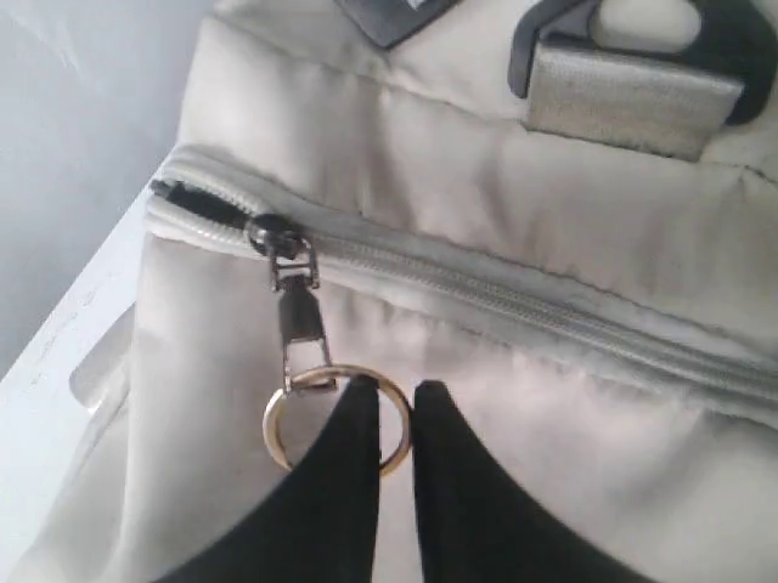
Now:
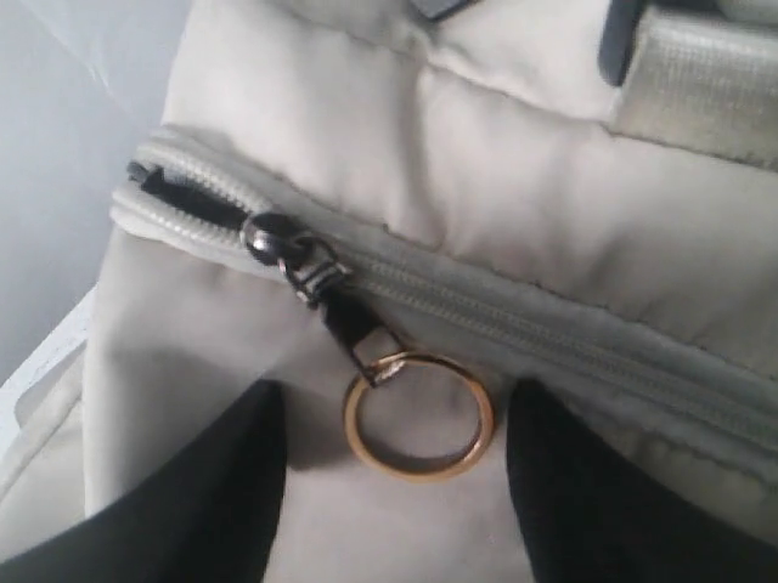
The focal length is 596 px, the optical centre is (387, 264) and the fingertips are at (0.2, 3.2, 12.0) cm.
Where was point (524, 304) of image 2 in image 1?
[478, 268]
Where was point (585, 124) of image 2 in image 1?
[508, 123]
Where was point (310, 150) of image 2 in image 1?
[296, 157]
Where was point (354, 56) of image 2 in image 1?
[327, 82]
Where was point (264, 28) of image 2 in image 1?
[255, 64]
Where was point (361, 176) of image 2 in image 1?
[338, 175]
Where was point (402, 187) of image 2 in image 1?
[372, 182]
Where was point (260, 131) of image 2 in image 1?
[255, 144]
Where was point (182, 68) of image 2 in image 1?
[189, 97]
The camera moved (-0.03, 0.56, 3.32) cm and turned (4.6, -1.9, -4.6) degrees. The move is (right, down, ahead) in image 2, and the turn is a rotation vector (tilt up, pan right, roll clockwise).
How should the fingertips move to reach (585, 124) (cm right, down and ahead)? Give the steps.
In image 1: (508, 123)
Lens distortion: small
Without the rotation = (508, 123) rotated by (-4.6, 1.9, 4.6) degrees = (536, 183)
Parallax in y = 183 - 124 = 59 px
Pixels from centre = 183 - 264 = -81 px
Depth = (focal length × move down - pixels from centre × move ahead) / parallax = (596 × 0.56 - (-81) × 3.32) / 59 = (333.76 - (-268.92)) / 59 = 602.68 / 59 = 10.2 cm
Right of the camera = (x - centre x) × depth / focal length = (585 - 387) × 10.2 / 596 = 3.4 cm
Down from the camera = (y - centre y) × depth / focal length = (124 - 264) × 10.2 / 596 = -2.4 cm
From the fingertips = (right, down, depth) - fingertips = (3.4, -2.4, 10.2) - (0.2, 3.2, 12.0) = (3.2, -5.6, -1.8) cm
Is that point where the fingertips would close? no
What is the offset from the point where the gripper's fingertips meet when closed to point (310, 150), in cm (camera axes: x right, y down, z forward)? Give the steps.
In image 1: (296, 157)
Lens distortion: small
Without the rotation = (296, 157) rotated by (-4.6, 1.9, 4.6) degrees = (324, 200)
Parallax in y = 200 - 150 = 50 px
Pixels from centre = 200 - 264 = -64 px
Depth = (focal length × move down - pixels from centre × move ahead) / parallax = (596 × 0.56 - (-64) × 3.32) / 50 = (333.76 - (-212.48)) / 50 = 546.24 / 50 = 10.9 cm
Right of the camera = (x - centre x) × depth / focal length = (310 - 387) × 10.9 / 596 = -1.4 cm
Down from the camera = (y - centre y) × depth / focal length = (150 - 264) × 10.9 / 596 = -2.1 cm
From the fingertips = (right, down, depth) - fingertips = (-1.4, -2.1, 10.9) - (0.2, 3.2, 12.0) = (-1.6, -5.3, -1.1) cm
Is that point where the fingertips would close? no
